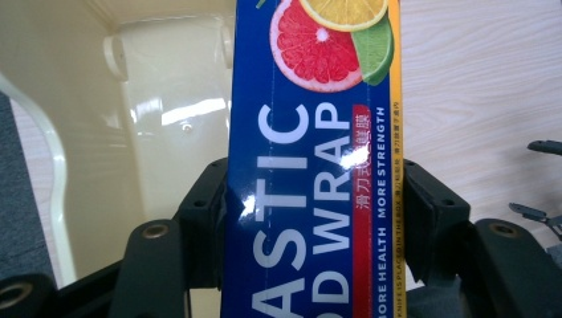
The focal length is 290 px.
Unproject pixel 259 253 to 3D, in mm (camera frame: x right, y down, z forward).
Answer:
(-6, 26, 80)

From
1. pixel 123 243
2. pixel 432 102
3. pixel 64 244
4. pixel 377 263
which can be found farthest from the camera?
pixel 432 102

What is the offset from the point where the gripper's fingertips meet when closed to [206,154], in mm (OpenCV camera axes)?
(-107, -14, 262)

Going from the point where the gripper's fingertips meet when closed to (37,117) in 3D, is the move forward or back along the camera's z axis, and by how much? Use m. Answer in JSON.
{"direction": "forward", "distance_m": 0.095}

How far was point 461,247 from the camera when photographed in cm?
7.2

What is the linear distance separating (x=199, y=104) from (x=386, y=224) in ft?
1.089

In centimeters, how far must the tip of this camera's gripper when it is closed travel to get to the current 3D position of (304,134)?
3.2

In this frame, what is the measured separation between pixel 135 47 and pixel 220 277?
0.367 metres

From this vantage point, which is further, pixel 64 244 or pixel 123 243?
pixel 123 243

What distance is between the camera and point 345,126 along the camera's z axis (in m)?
0.086

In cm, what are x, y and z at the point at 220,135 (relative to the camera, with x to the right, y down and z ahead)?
(-7.9, -3.1, 37.8)

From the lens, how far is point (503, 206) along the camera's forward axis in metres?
0.456

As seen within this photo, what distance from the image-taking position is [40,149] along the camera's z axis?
0.349 metres

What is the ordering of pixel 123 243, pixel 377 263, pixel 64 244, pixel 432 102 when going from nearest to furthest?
1. pixel 377 263
2. pixel 64 244
3. pixel 123 243
4. pixel 432 102

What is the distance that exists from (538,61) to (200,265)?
0.608 metres

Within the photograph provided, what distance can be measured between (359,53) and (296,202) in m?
0.050

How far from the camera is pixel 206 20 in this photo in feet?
1.217

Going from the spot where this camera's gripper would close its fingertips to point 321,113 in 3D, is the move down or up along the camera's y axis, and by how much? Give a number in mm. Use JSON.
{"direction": "up", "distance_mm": 21}

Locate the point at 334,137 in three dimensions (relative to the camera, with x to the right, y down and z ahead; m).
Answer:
(0.016, -0.007, 0.085)

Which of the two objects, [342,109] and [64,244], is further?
[64,244]

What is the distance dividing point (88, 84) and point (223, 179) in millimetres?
270

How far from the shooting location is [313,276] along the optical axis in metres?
0.080

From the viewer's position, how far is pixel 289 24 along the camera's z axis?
0.292 ft

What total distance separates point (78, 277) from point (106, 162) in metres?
0.115

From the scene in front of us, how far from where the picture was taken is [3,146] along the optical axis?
0.959 metres

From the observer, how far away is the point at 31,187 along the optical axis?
0.978 metres

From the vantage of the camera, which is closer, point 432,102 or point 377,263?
point 377,263
